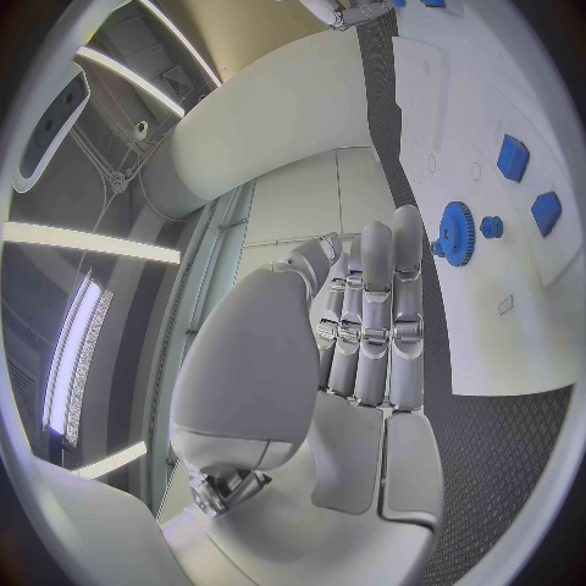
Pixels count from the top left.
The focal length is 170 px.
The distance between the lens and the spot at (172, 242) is 1.57 meters.
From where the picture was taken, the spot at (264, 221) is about 1.36 meters away.
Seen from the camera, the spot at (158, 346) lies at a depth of 1.16 meters.
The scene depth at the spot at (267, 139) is 1.08 meters.
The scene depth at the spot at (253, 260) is 1.27 meters.
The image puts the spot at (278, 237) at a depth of 1.26 meters.
